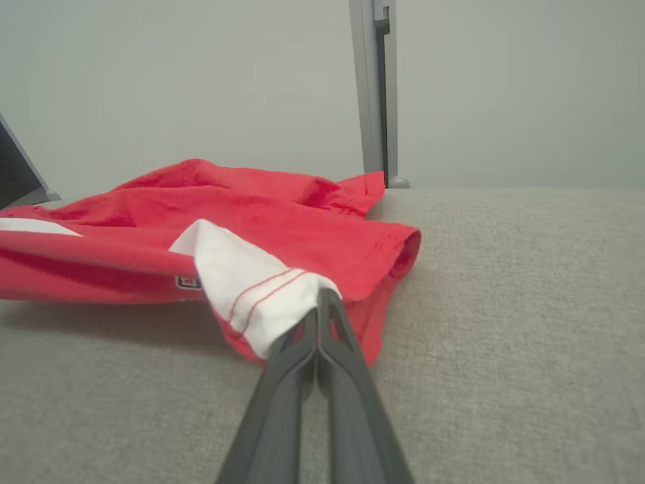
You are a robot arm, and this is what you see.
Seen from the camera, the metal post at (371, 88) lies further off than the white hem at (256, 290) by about 19.2 inches.
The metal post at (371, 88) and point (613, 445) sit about 22.5 inches from each other.
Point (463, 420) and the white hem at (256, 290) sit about 3.8 inches from each other.
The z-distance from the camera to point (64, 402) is 6.1 inches.
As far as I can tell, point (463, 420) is 4.9 inches from the camera.
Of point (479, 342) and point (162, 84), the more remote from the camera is point (162, 84).
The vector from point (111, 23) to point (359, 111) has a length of 19.9 inches.
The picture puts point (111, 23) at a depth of 24.9 inches.
